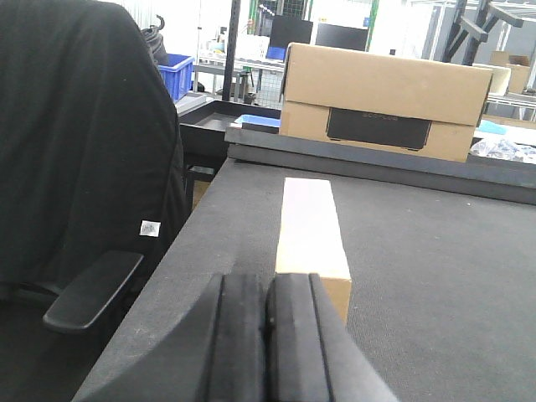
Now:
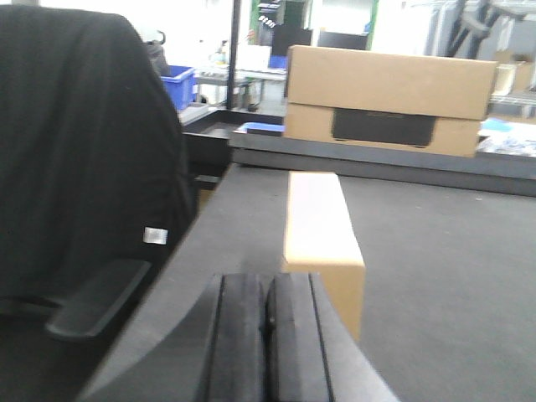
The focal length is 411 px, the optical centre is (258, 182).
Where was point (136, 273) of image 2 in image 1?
[128, 266]
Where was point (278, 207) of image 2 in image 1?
[271, 205]
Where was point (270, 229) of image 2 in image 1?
[263, 229]
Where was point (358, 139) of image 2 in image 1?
[353, 139]
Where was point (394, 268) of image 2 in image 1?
[383, 272]
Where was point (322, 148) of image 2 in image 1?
[317, 147]
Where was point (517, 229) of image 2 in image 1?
[504, 236]
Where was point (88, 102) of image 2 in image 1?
[85, 93]
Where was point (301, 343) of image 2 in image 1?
on the gripper
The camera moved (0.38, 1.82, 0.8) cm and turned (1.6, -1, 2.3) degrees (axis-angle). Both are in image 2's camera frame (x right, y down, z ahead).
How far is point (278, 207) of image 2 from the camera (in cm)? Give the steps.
Same point in image 1: (271, 205)
Lens distortion: small
Without the rotation = (271, 205) rotated by (-1.6, 1, -2.3) degrees = (279, 216)
Disparity in y = 216 - 207 = 9 px, too small to triangulate
Depth ≈ 77.3 cm
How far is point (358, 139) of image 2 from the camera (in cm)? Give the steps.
Same point in image 1: (353, 139)
Lens distortion: small
Without the rotation = (353, 139) rotated by (-1.6, 1, -2.3) degrees = (359, 146)
Disparity in y = 146 - 139 = 7 px, too small to triangulate
Depth ≈ 101.0 cm
